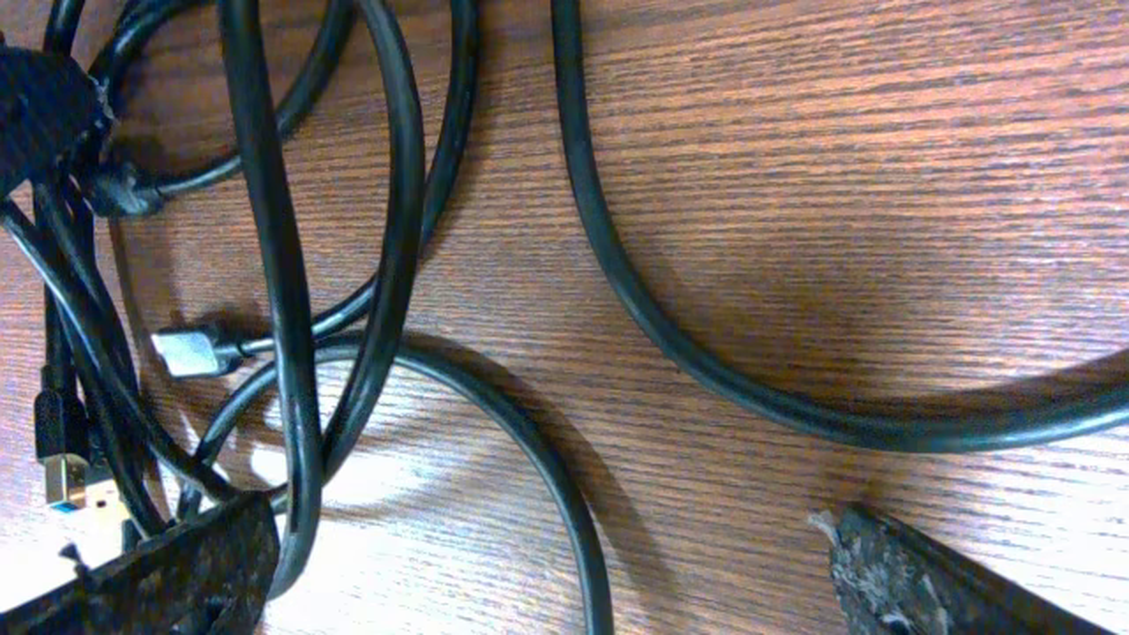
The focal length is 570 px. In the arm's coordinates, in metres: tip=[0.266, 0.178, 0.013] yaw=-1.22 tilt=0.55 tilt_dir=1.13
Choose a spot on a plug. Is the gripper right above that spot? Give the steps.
Plug: at (198, 351)
Spot straight below the gripper: (606, 481)
Offset right in the image ≈ -0.118 m
Offset up in the image ≈ 0.022 m
Image right, in the arm's axes = (cos(yaw), sin(yaw)) = (cos(-1.22), sin(-1.22)) = (0.344, -0.939)
Image up, in the arm's axes = (-sin(yaw), cos(yaw)) = (0.939, 0.344)
Move = offset right × image right + offset up × image up = -0.118 × (0.344, -0.939) + 0.022 × (0.939, 0.344) = (-0.020, 0.118) m
New position = tip + move = (0.266, 0.178) + (-0.020, 0.118) = (0.246, 0.296) m
Length of the move = √((-0.020)² + 0.118²) = 0.120 m
Lined up (within 0.02 m)? 0.120 ≥ 0.02, so no
